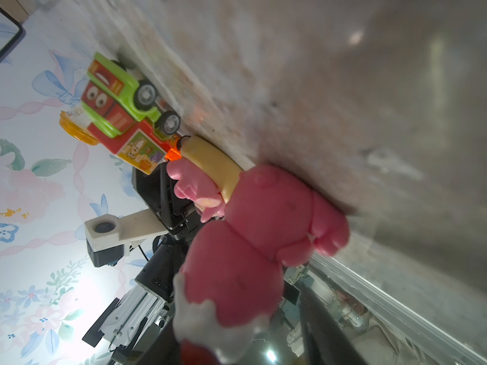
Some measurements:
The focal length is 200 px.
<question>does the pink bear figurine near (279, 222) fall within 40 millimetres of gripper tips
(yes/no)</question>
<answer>no</answer>
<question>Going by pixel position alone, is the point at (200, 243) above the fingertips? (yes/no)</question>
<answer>yes</answer>
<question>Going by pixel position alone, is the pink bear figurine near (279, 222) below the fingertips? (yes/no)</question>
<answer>no</answer>
